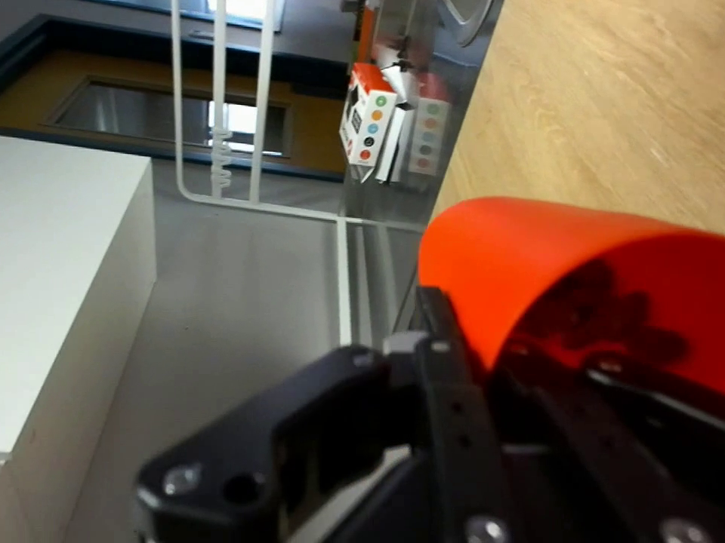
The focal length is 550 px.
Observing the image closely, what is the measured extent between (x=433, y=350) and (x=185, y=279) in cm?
125.0

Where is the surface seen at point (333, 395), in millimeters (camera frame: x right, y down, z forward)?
(-6, 24, 106)

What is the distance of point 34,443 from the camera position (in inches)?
23.50

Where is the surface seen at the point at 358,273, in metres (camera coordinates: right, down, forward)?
(-0.011, 0.005, 1.373)

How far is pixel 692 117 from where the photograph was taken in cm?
30.9

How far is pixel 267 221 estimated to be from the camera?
1.539 metres

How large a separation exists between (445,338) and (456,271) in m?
0.035

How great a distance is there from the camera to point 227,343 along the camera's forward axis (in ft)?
3.888

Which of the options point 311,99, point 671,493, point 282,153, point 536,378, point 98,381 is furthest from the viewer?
point 311,99

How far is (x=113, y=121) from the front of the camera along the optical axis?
2158mm

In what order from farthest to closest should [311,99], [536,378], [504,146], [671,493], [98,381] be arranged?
[311,99]
[98,381]
[504,146]
[536,378]
[671,493]

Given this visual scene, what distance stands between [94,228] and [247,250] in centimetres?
61.8

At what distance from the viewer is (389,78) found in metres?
1.125

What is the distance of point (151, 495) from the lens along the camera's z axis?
79mm

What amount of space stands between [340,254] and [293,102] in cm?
105.6

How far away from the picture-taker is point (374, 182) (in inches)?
50.86

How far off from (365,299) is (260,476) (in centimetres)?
120.9

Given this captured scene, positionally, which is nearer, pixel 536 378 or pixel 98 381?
pixel 536 378

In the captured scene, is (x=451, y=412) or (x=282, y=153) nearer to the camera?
(x=451, y=412)

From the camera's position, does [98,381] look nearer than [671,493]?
No

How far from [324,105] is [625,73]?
80.95 inches

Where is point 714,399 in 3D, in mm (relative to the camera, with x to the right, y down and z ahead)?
(66, 24, 108)

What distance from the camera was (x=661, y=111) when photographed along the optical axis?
33.4cm
